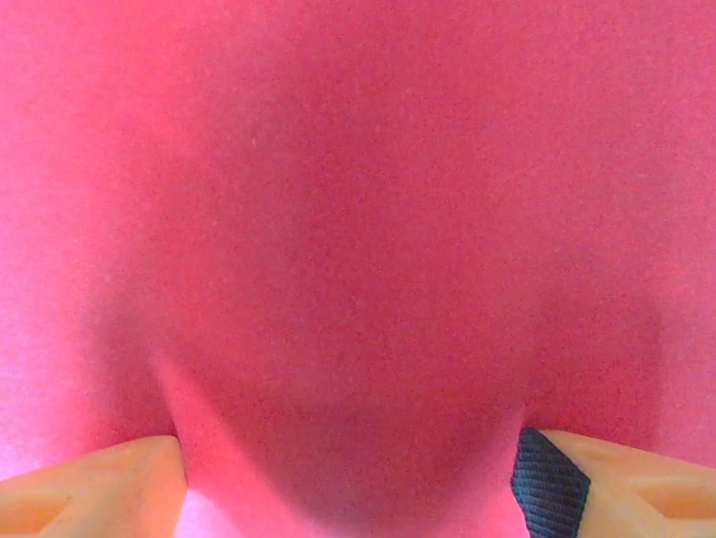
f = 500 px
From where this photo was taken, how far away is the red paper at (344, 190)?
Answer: 7.5 cm
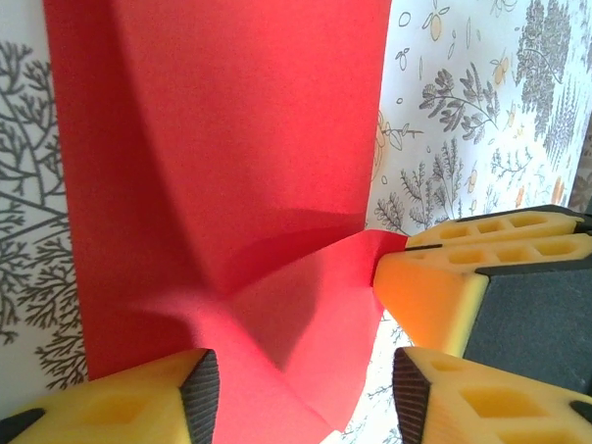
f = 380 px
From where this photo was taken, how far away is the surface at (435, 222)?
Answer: 19.4 cm
